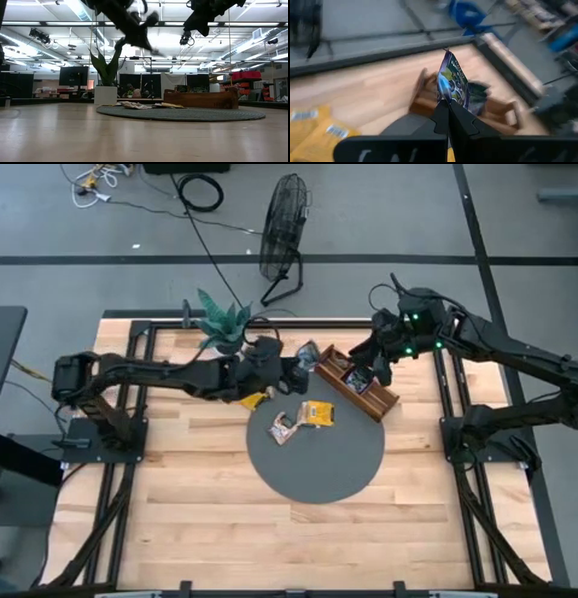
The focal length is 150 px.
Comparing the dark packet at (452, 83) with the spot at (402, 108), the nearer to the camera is the dark packet at (452, 83).
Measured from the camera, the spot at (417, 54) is 42 cm away.
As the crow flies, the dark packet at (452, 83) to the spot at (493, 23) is 324 cm.
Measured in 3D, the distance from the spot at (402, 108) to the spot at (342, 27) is 162 cm.
